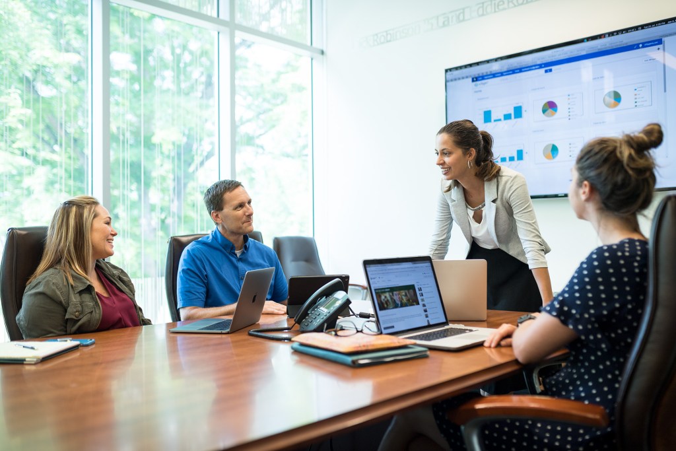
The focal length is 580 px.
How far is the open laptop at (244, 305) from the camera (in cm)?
207.4
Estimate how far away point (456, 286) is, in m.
2.209
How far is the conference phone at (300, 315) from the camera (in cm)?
195.4
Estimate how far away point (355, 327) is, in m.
1.959
